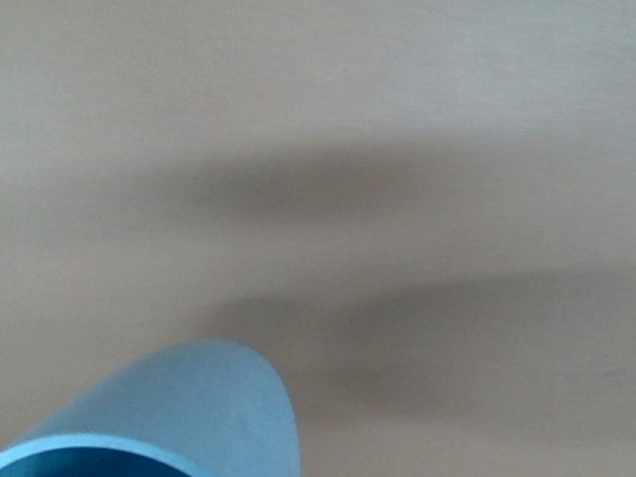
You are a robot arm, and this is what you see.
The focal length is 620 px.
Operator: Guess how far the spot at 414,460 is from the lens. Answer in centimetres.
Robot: 28.3 cm
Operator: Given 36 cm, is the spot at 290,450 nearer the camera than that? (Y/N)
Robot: Y
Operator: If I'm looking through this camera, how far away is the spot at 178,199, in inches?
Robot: 11.0 in
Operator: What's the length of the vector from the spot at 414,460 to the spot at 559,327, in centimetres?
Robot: 9.1 cm
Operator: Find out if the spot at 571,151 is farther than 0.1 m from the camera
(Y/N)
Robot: Y
